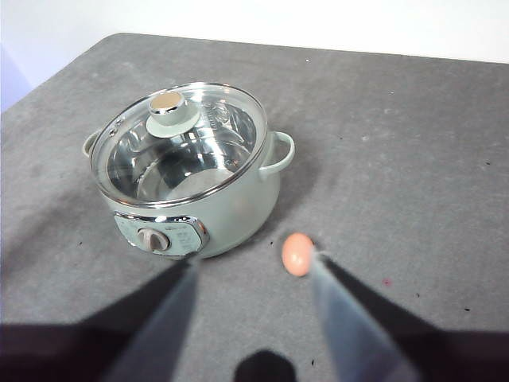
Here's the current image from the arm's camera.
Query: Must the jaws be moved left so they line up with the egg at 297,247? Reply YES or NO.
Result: NO
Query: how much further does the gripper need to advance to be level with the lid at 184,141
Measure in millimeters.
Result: Still 424mm.
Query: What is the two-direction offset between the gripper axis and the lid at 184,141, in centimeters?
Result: Shift 11.5cm to the left and 5.7cm down.
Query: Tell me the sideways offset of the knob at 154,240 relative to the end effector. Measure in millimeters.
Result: Looks like 125mm to the left.
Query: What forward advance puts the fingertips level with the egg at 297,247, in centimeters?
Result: 27.9cm along the approach axis.
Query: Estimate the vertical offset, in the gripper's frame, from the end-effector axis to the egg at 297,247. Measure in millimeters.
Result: Move the gripper 158mm down.
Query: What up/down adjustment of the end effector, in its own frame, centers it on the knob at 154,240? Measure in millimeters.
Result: It's 138mm down.
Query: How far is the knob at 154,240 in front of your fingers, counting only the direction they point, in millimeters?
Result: Looks like 260mm.
